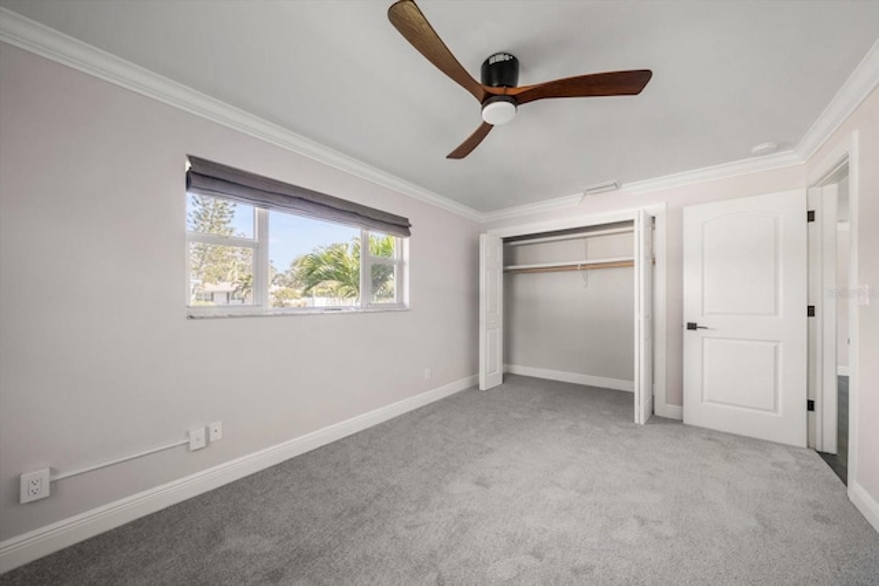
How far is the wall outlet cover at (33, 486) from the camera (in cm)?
151.2
